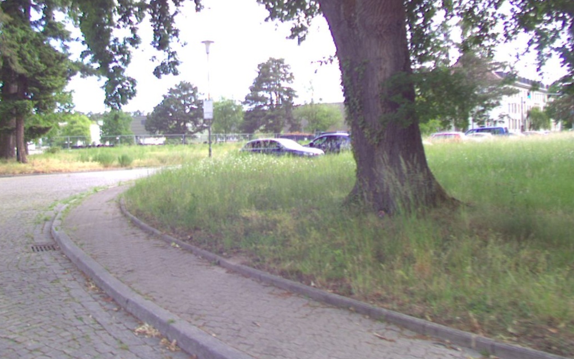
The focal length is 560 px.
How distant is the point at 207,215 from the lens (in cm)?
863

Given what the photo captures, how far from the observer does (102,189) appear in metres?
19.2

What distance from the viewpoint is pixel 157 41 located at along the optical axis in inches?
499

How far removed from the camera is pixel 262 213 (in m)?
9.12

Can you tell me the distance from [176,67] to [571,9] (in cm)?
774

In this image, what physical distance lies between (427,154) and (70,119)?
4917cm

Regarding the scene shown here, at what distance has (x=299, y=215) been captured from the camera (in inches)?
355

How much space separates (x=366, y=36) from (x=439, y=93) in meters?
1.23

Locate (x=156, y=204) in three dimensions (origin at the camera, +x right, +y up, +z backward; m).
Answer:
(-2.55, -0.47, -10.65)

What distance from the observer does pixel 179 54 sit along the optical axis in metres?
12.4

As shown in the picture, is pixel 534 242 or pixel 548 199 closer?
pixel 534 242

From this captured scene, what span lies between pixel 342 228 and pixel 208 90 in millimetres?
16103

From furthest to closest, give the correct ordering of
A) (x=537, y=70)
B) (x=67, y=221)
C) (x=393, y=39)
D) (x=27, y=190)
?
(x=27, y=190) → (x=67, y=221) → (x=537, y=70) → (x=393, y=39)

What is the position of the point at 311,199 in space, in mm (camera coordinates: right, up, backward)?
(430, -359, -10804)

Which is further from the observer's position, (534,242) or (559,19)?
(559,19)

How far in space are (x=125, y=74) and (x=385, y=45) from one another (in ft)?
23.9

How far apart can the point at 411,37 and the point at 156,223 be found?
487 cm

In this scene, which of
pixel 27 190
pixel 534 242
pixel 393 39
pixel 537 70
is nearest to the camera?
pixel 534 242

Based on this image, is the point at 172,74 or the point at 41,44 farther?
the point at 41,44

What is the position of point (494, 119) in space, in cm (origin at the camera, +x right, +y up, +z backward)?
(317, 91, -899)

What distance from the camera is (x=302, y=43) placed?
13.8 meters

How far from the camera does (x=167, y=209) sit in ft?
32.3

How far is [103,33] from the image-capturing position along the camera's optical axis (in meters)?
12.0
